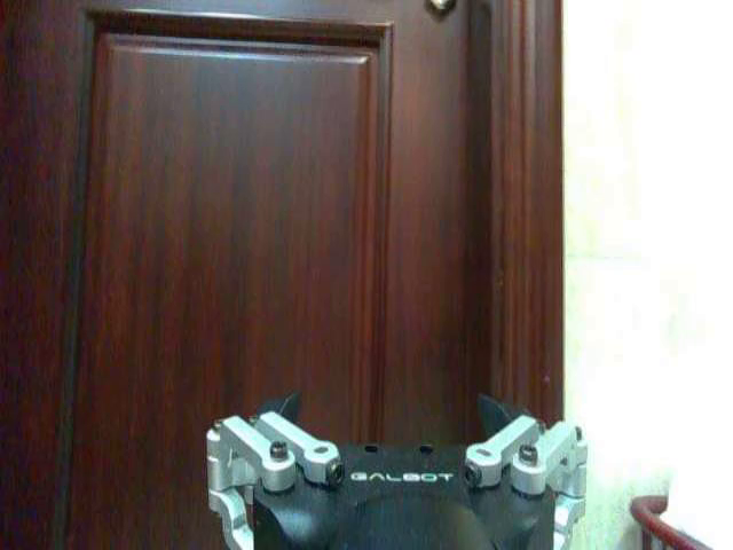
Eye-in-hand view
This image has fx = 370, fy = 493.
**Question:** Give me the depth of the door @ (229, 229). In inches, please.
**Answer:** 20.6 in.

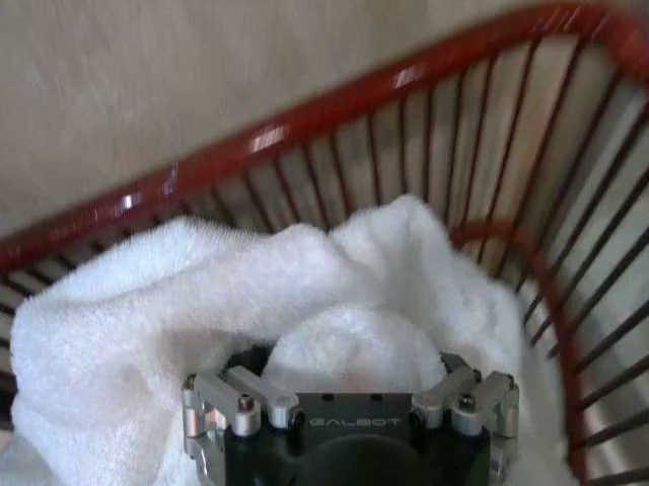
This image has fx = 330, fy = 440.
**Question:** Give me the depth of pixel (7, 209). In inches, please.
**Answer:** 8.3 in.

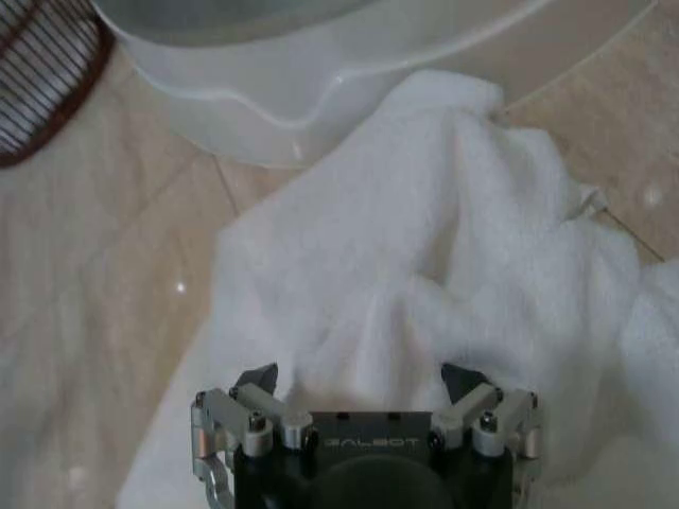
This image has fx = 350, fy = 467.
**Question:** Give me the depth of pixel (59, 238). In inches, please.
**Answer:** 25.3 in.

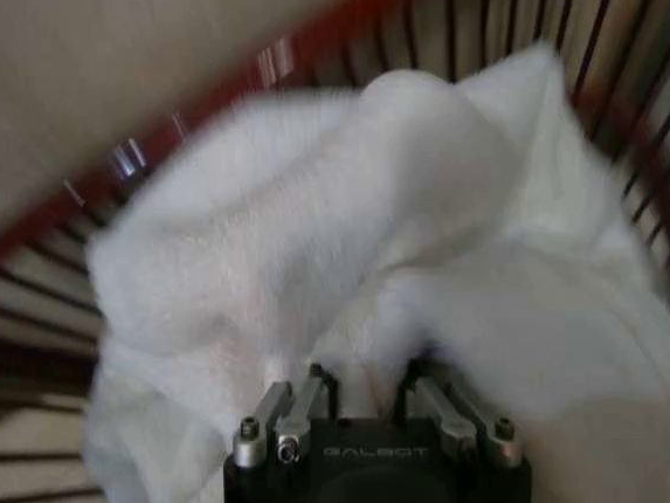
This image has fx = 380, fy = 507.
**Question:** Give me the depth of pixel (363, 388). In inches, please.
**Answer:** 6.9 in.

